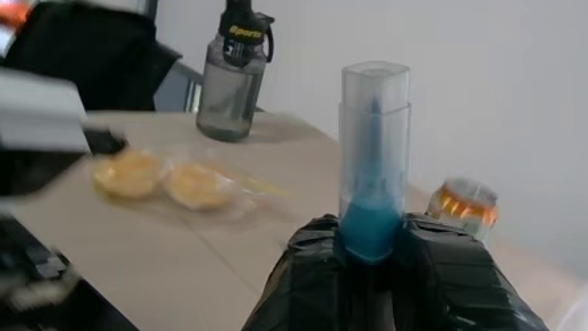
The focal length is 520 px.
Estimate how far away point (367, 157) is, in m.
0.084
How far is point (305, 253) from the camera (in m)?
0.080
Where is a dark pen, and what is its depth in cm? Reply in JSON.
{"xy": [375, 157], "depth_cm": 8.3}
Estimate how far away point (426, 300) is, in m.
0.068
